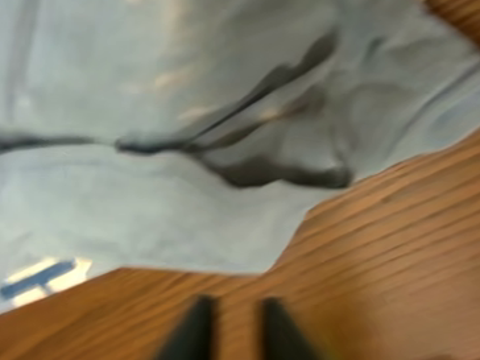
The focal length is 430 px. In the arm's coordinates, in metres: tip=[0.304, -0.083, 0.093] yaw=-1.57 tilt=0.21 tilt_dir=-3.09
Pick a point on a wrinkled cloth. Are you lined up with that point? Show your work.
Wrinkled cloth: at (185, 71)
Where the gripper would land: (235, 111)
Error right in the picture ≈ -0.018 m
Error up in the picture ≈ 0.017 m
Picture right, in the arm's axes = (cos(yaw), sin(yaw)) = (cos(-1.57), sin(-1.57)) = (0.001, -1.000)
Picture up, in the arm's axes = (-sin(yaw), cos(yaw)) = (1.000, 0.001)
Move = error right × picture right + error up × picture up = -0.018 × (0.001, -1.000) + 0.017 × (1.000, 0.001) = (0.017, 0.018) m
New position = tip + move = (0.304, -0.083) + (0.017, 0.018) = (0.321, -0.065) m
Distance to move = √(0.017² + 0.018²) = 0.025 m
Lined up (within 0.02 m)? 0.025 ≥ 0.02, so no
